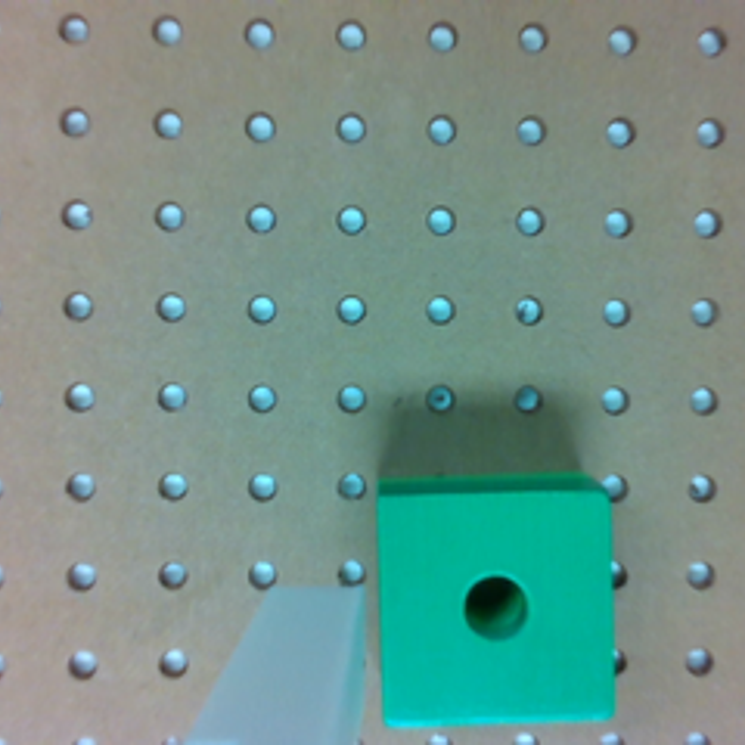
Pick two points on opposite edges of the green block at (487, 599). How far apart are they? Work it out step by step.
Actual size ≈ 6.0 cm
Endpoints: (379, 603), (612, 596)
Apparent size = √((612 − 379)² + (603 − 596)²) = 233 px
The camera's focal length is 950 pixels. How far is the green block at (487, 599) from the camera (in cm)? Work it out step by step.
Depth = focal length × actual size / apparent size = 950 × 6.0 / 233 = 24.5 cm
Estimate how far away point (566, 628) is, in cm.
24.5
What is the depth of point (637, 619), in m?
0.278
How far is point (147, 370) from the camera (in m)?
0.268
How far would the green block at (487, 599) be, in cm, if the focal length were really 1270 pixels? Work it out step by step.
Depth = focal length × actual size / apparent size = 1270 × 6.0 / 233 = 32.7 cm
